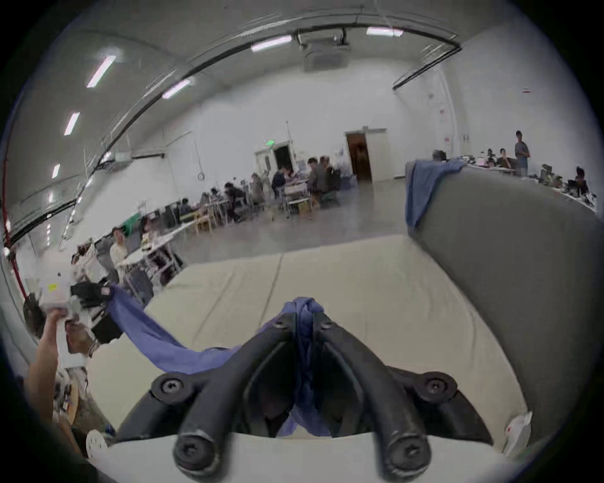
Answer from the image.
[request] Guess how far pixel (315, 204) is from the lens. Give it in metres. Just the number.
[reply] 4.29
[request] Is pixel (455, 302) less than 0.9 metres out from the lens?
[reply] Yes
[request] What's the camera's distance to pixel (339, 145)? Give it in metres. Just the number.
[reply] 6.08
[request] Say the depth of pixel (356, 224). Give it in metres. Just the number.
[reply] 2.98
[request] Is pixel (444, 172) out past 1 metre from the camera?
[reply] No
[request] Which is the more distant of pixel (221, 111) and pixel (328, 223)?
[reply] pixel (221, 111)
